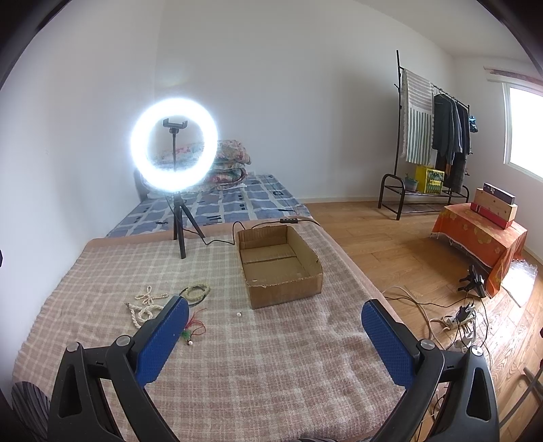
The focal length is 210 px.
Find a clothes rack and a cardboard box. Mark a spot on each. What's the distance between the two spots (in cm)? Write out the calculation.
Clothes rack: pixel (447, 194), depth ≈ 193.4 cm
Cardboard box: pixel (281, 267), depth ≈ 54.7 cm
Difference in the image plane ≈ 228.9 cm
Depth difference = 193.4 - 54.7 = 138.7 cm
Distance = sqrt(difference in the image plane^2 + depth difference^2) = sqrt(228.9^2 + 138.7^2) = 267.6 cm
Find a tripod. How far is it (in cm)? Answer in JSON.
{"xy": [180, 207], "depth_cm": 60.9}
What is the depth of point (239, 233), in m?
0.61
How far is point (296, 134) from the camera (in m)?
1.71
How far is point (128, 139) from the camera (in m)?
0.98
